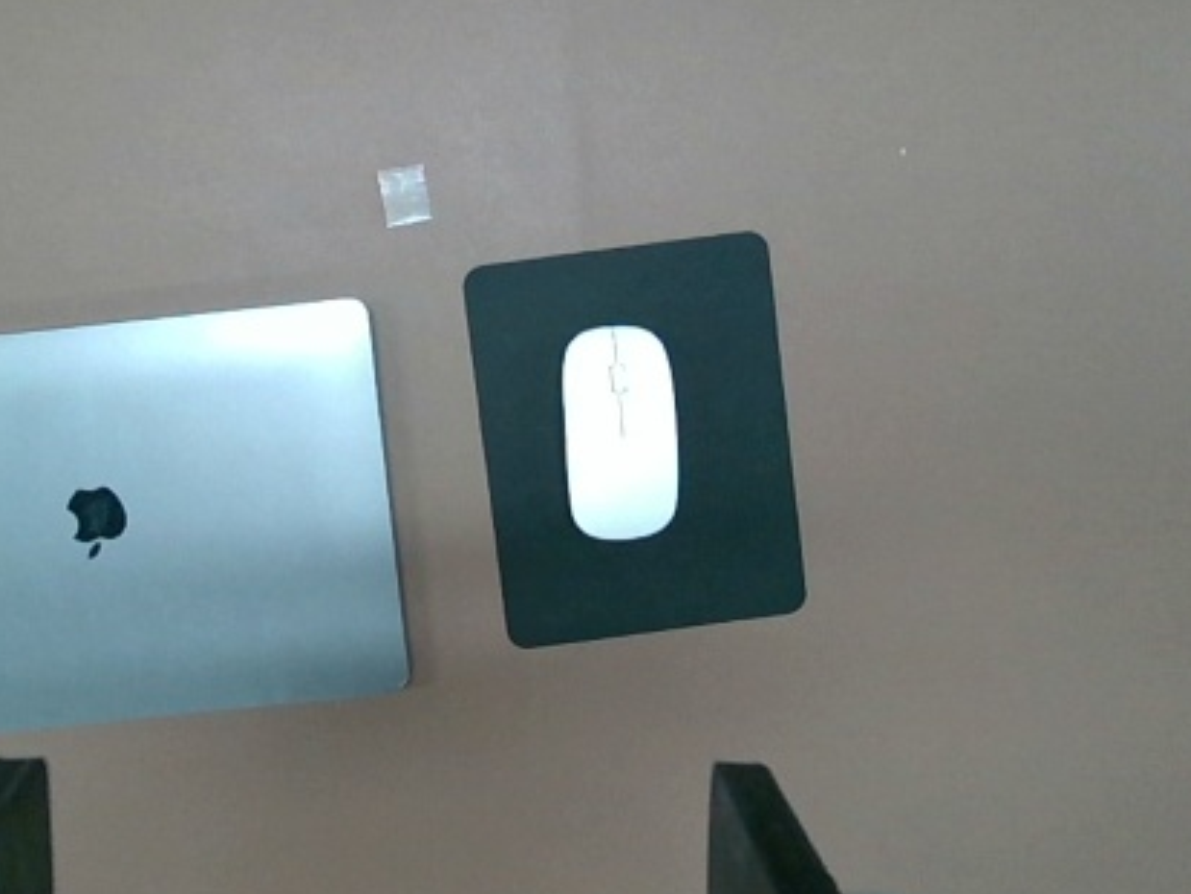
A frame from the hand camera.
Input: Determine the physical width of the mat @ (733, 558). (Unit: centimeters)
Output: About 16.3 centimeters.
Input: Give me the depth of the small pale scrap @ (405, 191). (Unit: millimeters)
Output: About 593 millimeters.
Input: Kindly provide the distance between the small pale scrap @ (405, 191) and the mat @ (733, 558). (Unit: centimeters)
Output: About 26.5 centimeters.
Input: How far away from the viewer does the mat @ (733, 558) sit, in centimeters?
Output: About 60.4 centimeters.
